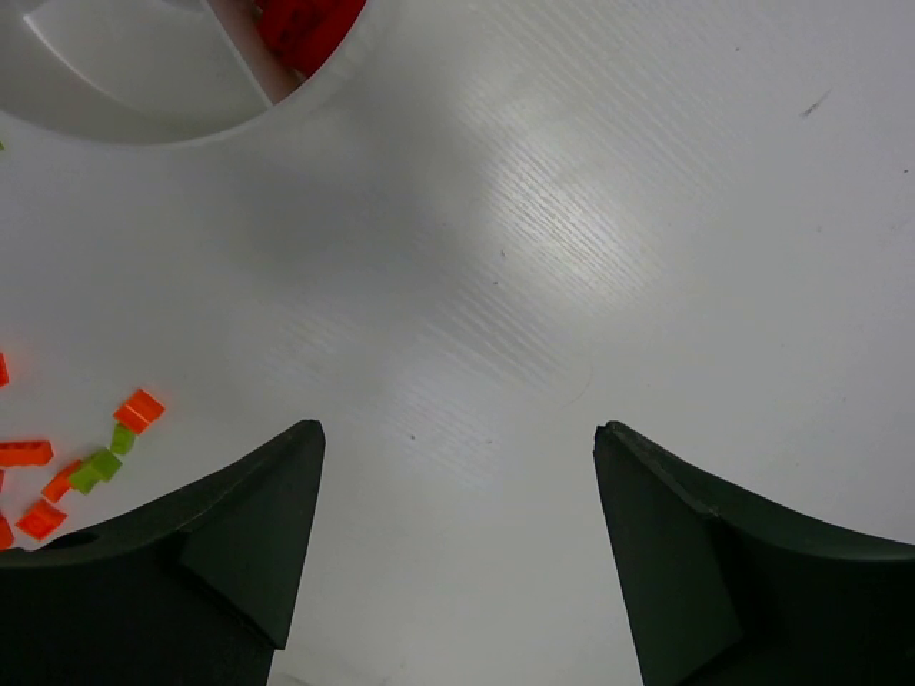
Going by the picture, should the lime-green lego located at (122, 439) be shifted left or right to make it less off-centre? right
Would tapping the lime-green lego located at (122, 439) from the left move it closer to the middle of the image? yes
